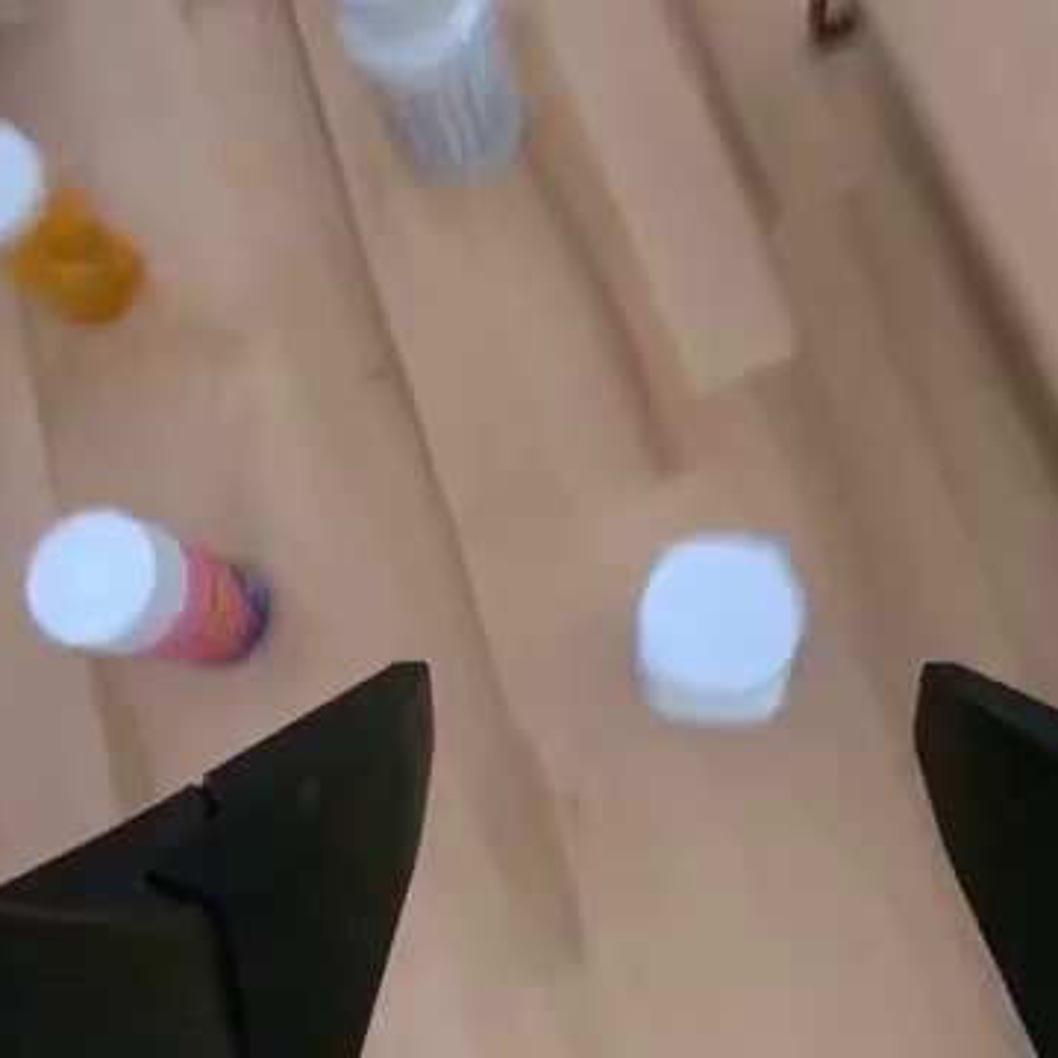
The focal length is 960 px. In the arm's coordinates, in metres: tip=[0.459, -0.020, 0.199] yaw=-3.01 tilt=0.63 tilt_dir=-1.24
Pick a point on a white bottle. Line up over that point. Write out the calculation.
White bottle: pixel (715, 624)
Going straight down, the gripper lands at: (717, 757)
Error right in the picture: about 0.002 m
Error up in the picture: about 0.028 m
Picture right, in the arm's axes = (cos(yaw), sin(yaw)) = (cos(-3.01), sin(-3.01)) = (-0.991, -0.131)
Picture up, in the arm's axes = (-sin(yaw), cos(yaw)) = (0.131, -0.991)
Move = error right * picture right + error up * picture up = 0.002 * (-0.991, -0.131) + 0.028 * (0.131, -0.991) = (0.002, -0.028) m
Target = tip + move = (0.459, -0.020) + (0.002, -0.028) = (0.461, -0.048) m
Length of the move = sqrt(0.002^2 + (-0.028)^2) = 0.028 m
Already lined up (within 0.02 m)? 0.028 >= 0.02, so no
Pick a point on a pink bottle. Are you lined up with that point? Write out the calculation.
Pink bottle: pixel (148, 589)
Going straight down, the gripper lands at: (717, 757)
Error right in the picture: about -0.151 m
Error up in the picture: about 0.041 m
Picture right, in the arm's axes = (cos(yaw), sin(yaw)) = (cos(-3.01), sin(-3.01)) = (-0.991, -0.131)
Picture up, in the arm's axes = (-sin(yaw), cos(yaw)) = (0.131, -0.991)
Move = error right * picture right + error up * picture up = -0.151 * (-0.991, -0.131) + 0.041 * (0.131, -0.991) = (0.155, -0.021) m
Target = tip + move = (0.459, -0.020) + (0.155, -0.021) = (0.614, -0.041) m
Length of the move = sqrt(0.155^2 + (-0.021)^2) = 0.156 m
Lined up (within 0.02 m)? 0.156 >= 0.02, so no
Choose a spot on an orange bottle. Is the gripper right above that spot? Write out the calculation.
Orange bottle: pixel (39, 227)
Going straight down, the gripper lands at: (717, 757)
Error right in the picture: about -0.218 m
Error up in the picture: about 0.168 m
Picture right, in the arm's axes = (cos(yaw), sin(yaw)) = (cos(-3.01), sin(-3.01)) = (-0.991, -0.131)
Picture up, in the arm's axes = (-sin(yaw), cos(yaw)) = (0.131, -0.991)
Move = error right * picture right + error up * picture up = -0.218 * (-0.991, -0.131) + 0.168 * (0.131, -0.991) = (0.238, -0.138) m
Target = tip + move = (0.459, -0.020) + (0.238, -0.138) = (0.697, -0.158) m
Length of the move = sqrt(0.238^2 + (-0.138)^2) = 0.275 m
Lined up (within 0.02 m)? 0.275 >= 0.02, so no
